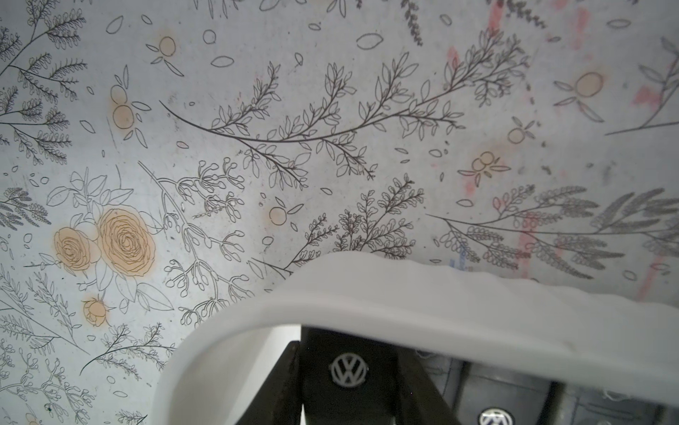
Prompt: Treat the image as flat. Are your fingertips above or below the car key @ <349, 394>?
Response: above

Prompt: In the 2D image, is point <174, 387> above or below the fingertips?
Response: below

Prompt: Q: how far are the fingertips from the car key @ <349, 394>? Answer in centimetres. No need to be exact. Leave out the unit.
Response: 2

